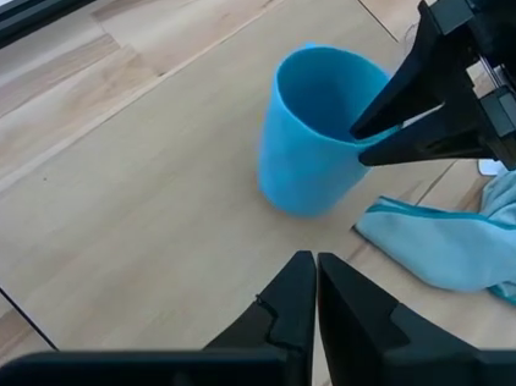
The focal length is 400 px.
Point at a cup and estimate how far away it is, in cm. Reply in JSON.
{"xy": [329, 81], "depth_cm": 27.5}
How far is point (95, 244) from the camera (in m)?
0.280
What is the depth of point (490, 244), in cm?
38.6
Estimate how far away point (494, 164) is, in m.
0.456
